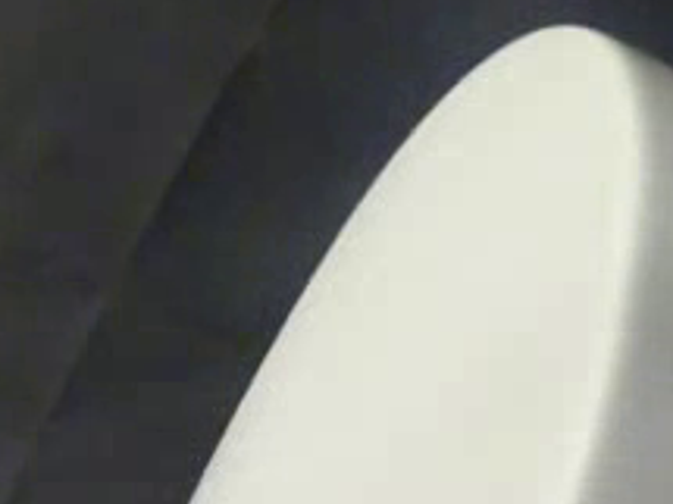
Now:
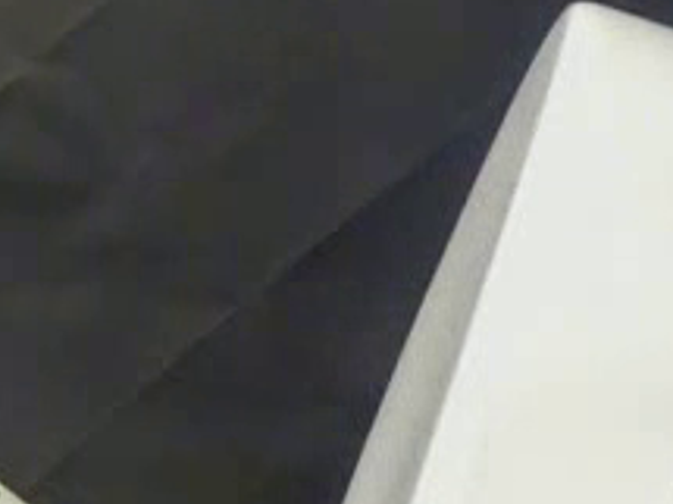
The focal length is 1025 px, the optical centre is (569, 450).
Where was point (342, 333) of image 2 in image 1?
[220, 279]
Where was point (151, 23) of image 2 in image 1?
out of view
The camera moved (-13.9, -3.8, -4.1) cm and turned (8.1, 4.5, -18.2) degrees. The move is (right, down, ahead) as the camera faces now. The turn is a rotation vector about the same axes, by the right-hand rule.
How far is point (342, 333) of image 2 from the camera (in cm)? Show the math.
Match in image 1: (220, 279)
Lens distortion: too large to triangulate
Depth by eye ~ 102.2 cm
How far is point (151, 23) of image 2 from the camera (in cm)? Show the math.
Match in image 1: out of view, so can't triangulate
Depth by eye ~ 89.0 cm
